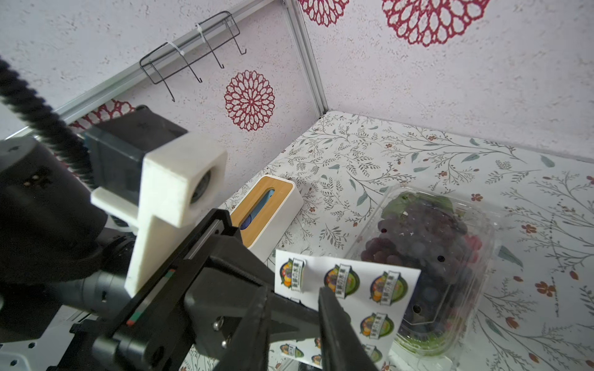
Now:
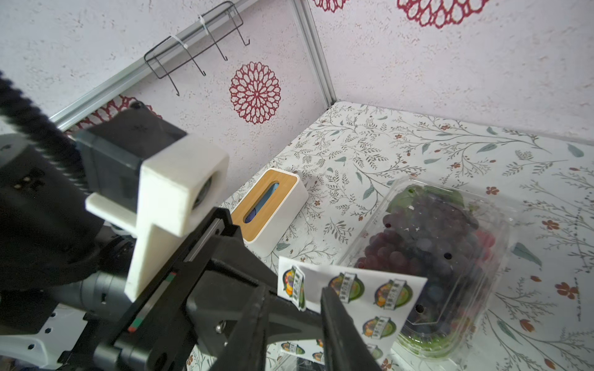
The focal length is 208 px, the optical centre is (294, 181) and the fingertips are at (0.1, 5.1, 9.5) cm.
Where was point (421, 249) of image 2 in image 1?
[416, 253]
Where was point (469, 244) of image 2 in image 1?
[460, 247]
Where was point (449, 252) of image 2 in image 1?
[442, 255]
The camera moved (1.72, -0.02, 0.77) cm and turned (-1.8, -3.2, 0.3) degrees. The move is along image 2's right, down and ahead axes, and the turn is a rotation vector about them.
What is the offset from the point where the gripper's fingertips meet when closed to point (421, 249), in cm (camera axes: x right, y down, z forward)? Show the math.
Same point in image 1: (416, 253)
Lens distortion: small
Without the rotation = (416, 253) rotated by (1.8, 3.2, -0.3) degrees = (431, 247)
Parallax in x = 431 - 421 = 10 px
Pixels from centre = 431 - 294 = 137 px
Depth = (focal length * move right - pixels from centre * move ahead) / parallax = (208 * 1.72 - 137 * 0.77) / 10 = (357.76 - 105.49) / 10 = 252.27 / 10 = 25.2 cm
Right of the camera ≈ 15.4 cm
Down from the camera ≈ 7.7 cm
From the fingertips = (right, down, depth) - fingertips = (15.4, 7.7, 25.2) - (0.1, 5.1, 9.5) = (15.3, 2.6, 15.7) cm
Would the fingertips close on that exact spot? no
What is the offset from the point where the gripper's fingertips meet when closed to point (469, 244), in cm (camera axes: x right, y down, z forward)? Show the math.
Same point in image 1: (460, 247)
Lens distortion: small, but non-square pixels can throw off triangulation
Depth by eye ≈ 23.9 cm
Right of the camera ≈ 20.2 cm
Down from the camera ≈ 6.8 cm
From the fingertips = (right, down, depth) - fingertips = (20.2, 6.8, 23.9) - (0.1, 5.1, 9.5) = (20.1, 1.7, 14.4) cm
Would the fingertips close on that exact spot? no
